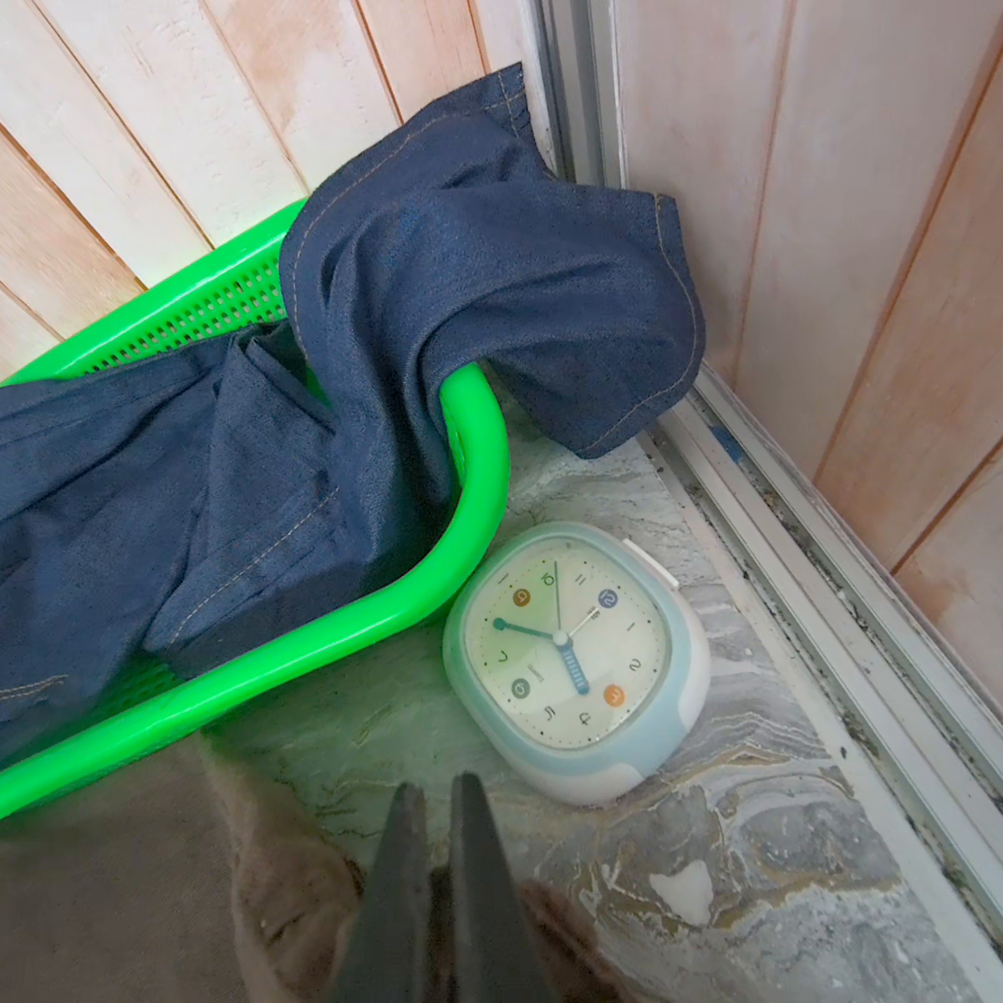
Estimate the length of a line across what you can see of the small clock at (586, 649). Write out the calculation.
Real size ≈ 9.6 cm
Edge pixels: (493, 743), (665, 571)
Apparent size = √((665 - 493)² + (743 - 571)²) = 243 px
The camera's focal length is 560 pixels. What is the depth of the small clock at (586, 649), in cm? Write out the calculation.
Depth = focal length × real size / apparent size = 560 × 9.6 / 243 = 22.1 cm
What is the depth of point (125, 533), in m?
0.344
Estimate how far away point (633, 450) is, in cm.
29.6
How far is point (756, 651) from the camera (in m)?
0.234
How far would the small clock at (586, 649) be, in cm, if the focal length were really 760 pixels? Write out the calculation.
Depth = focal length × real size / apparent size = 760 × 9.6 / 243 = 30.0 cm
